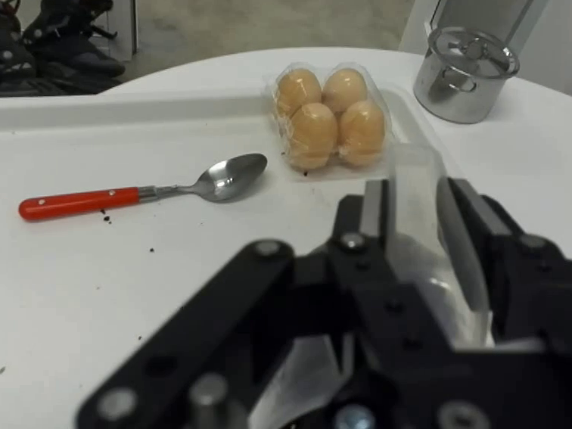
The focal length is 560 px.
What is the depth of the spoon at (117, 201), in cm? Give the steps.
Real size ≈ 18.0 cm
Edge pixels: (28, 220), (261, 172)
Apparent size = sqrt((261 - 28)^2 + (220 - 172)^2) = 238 px
Distance = focal length * real size / apparent size = 560 * 18.0 / 238 = 42.4 cm
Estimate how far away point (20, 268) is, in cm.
39.3
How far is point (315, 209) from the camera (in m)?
0.470
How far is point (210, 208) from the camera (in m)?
0.455
